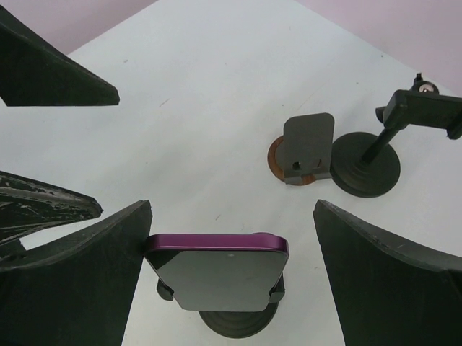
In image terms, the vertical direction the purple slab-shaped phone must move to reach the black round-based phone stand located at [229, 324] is down.
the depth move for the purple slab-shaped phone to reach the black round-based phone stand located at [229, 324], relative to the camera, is farther
